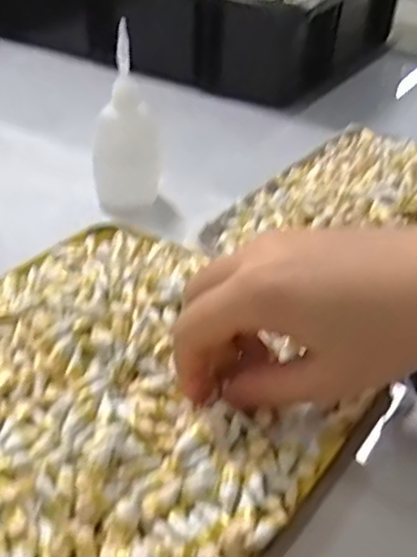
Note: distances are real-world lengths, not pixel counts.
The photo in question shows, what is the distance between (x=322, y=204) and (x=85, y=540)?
0.842 ft

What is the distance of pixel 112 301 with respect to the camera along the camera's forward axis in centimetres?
33.1

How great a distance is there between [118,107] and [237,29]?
7.95 inches

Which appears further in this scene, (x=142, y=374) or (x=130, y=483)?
(x=142, y=374)

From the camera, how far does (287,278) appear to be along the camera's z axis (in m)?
0.24

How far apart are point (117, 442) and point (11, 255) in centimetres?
20.0

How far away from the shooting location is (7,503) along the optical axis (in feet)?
0.75

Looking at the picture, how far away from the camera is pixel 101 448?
0.25 meters

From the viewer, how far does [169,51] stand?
0.62 metres

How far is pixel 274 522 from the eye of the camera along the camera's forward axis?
23.8 centimetres

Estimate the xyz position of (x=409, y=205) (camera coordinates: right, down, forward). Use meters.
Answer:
(0.121, -0.043, 0.408)

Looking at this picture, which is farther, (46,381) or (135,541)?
(46,381)

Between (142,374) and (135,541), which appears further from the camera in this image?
(142,374)

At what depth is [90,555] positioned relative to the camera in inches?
8.79

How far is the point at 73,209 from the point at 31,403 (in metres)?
0.20

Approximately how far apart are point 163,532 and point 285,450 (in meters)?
0.07

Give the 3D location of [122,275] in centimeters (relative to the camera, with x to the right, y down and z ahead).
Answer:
(-4.4, -0.1, 34.5)

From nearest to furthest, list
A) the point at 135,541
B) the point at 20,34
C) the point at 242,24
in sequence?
the point at 135,541
the point at 242,24
the point at 20,34

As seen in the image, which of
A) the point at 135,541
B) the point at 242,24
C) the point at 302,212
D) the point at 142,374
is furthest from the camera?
the point at 242,24

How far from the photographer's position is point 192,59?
0.61 metres

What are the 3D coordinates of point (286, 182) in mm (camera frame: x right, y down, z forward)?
(53, -65, 461)

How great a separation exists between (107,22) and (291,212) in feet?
1.09

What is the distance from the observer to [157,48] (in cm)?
62.4
